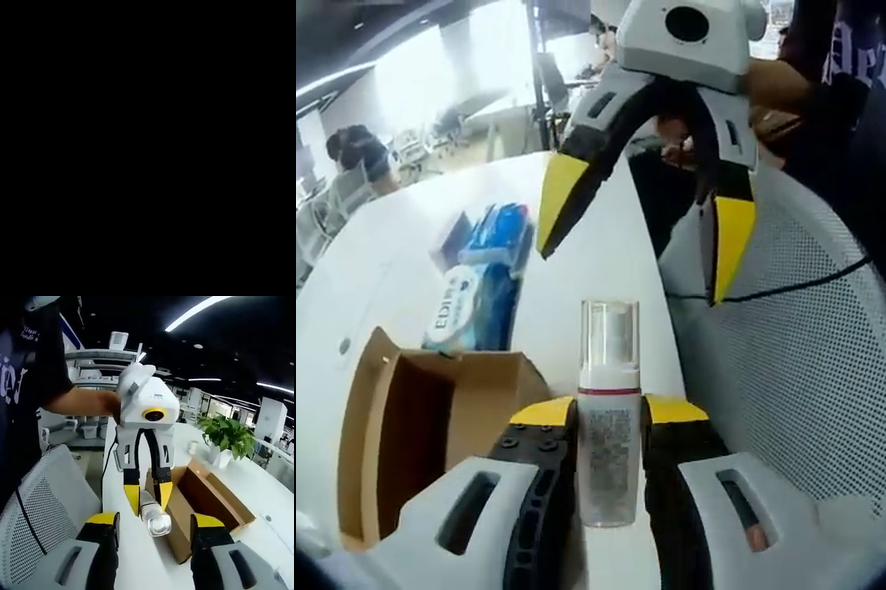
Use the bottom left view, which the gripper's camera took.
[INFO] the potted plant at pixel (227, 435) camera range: 59 cm.
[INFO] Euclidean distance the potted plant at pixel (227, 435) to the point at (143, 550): 63 cm.
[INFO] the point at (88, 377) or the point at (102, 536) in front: The point at (102, 536).
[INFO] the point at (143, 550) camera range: 22 cm.
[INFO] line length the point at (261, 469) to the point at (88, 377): 389 cm.
